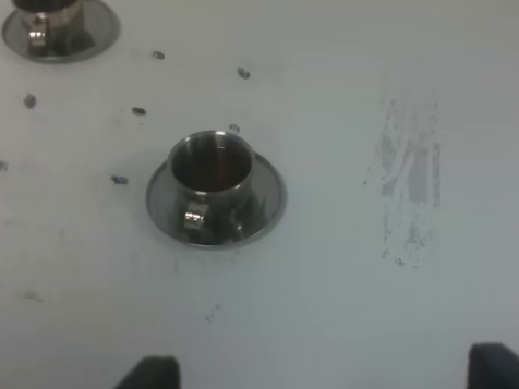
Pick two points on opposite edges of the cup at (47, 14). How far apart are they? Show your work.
Real size ~ 4.8 cm
Opposite edges: (20, 15), (81, 13)
Apparent size = sqrt((81 - 20)**2 + (15 - 13)**2) = 61 px
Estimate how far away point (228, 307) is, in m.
0.413
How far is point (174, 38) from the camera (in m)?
0.591
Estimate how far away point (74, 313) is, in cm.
40.7
